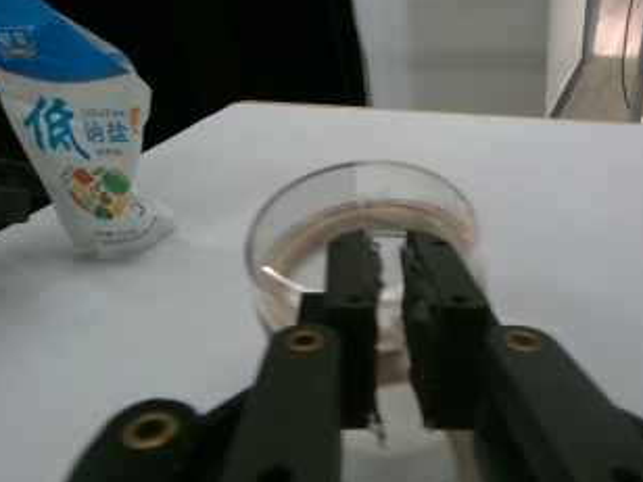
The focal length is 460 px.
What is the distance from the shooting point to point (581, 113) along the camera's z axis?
1.792 meters

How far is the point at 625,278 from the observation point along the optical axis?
0.792 feet

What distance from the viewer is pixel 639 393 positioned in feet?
0.620

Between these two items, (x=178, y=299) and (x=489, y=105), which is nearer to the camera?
(x=178, y=299)

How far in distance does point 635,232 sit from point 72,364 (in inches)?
14.09

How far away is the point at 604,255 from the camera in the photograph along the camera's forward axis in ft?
0.850

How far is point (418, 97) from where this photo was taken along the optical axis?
5.958ft

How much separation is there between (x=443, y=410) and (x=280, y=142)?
17.77 inches

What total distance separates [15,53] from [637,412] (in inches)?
15.75

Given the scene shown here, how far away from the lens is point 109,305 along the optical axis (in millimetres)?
329

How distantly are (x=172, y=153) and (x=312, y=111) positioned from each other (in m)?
0.174

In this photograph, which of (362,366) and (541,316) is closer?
(362,366)

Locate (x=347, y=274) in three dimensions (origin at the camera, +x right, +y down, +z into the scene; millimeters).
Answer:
(5, 7, 89)

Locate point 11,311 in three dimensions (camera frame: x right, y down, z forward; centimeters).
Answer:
(-23.0, 5.3, 35.0)

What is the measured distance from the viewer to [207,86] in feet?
4.744

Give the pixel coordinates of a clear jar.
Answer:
(366, 201)

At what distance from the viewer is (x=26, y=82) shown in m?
0.309

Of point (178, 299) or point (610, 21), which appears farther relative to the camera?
point (610, 21)
